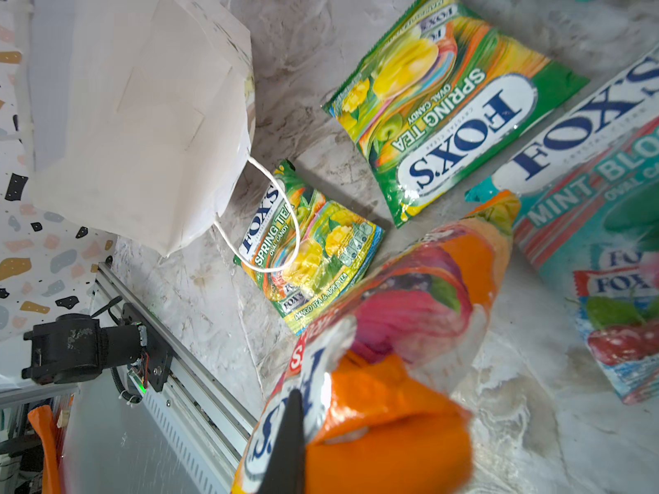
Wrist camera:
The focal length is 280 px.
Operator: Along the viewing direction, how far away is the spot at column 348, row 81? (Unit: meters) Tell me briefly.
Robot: Around 0.265 meters.
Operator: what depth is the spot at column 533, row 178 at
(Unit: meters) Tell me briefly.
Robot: 0.175 meters from the camera.
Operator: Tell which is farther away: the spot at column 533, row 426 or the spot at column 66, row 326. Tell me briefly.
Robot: That would be the spot at column 66, row 326.
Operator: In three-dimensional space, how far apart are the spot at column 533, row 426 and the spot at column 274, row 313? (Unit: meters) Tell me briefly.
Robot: Just about 0.235 meters.
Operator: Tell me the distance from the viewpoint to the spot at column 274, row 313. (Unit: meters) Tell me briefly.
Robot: It's roughly 0.318 meters from the lens.
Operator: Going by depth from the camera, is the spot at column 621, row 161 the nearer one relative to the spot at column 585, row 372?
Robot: Yes.
